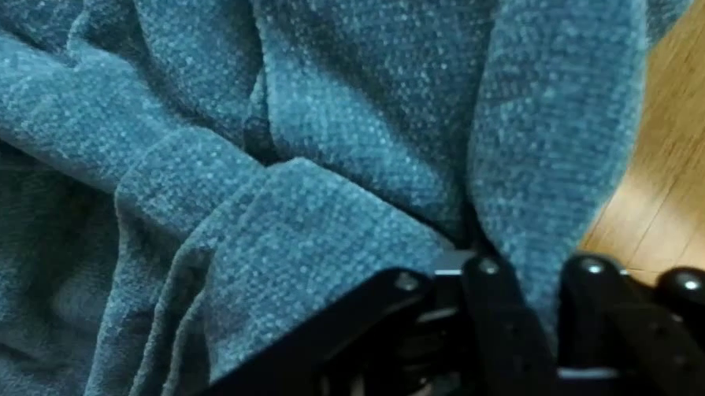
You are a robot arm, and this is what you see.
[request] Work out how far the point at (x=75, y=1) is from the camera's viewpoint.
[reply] 22.6 cm
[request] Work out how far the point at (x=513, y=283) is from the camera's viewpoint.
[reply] 11.8 cm
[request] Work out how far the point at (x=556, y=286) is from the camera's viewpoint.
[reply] 12.4 cm
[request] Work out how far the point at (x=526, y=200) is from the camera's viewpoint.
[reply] 13.0 cm
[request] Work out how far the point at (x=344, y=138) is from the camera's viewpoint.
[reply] 16.4 cm
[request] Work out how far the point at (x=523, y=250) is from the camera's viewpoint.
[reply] 12.8 cm
